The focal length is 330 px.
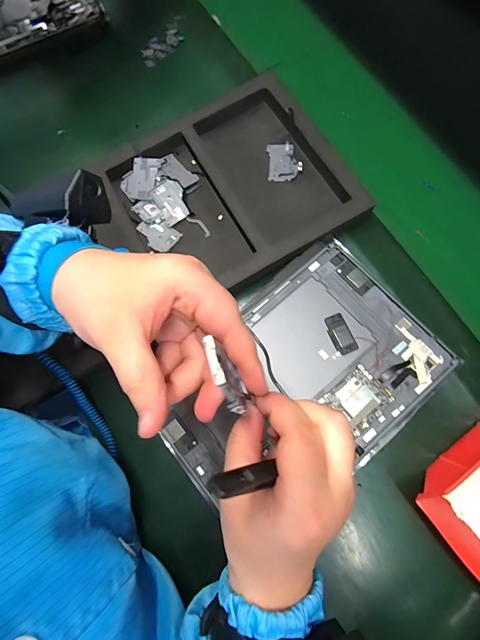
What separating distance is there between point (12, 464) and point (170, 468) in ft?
0.54

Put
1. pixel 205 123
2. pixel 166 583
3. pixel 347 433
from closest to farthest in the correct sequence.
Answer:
pixel 347 433 < pixel 166 583 < pixel 205 123

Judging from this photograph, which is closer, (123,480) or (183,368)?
(183,368)

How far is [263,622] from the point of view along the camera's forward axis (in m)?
0.17

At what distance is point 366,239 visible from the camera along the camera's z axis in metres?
0.37

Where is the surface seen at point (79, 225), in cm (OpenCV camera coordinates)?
(-10.4, -6.1, 21.7)

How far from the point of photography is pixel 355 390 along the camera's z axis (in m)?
0.31

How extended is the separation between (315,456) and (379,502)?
0.21m

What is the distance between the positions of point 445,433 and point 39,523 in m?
0.34

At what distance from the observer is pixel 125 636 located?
19.3 centimetres

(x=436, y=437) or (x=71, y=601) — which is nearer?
(x=71, y=601)

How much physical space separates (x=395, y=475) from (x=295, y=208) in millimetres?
289

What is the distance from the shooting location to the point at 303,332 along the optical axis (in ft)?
1.09

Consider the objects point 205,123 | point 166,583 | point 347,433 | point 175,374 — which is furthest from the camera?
point 205,123

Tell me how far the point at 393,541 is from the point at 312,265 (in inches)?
10.53

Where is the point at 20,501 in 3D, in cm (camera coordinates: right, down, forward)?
(-12.7, 10.5, 19.3)

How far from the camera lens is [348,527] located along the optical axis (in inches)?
12.24

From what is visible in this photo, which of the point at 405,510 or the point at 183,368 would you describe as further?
the point at 405,510

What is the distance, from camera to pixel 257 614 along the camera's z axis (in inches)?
6.92

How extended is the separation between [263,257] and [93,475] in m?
0.24

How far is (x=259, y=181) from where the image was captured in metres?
0.39

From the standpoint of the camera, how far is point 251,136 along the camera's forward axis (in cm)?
40.3

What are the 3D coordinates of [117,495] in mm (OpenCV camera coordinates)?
(-101, 145, 274)
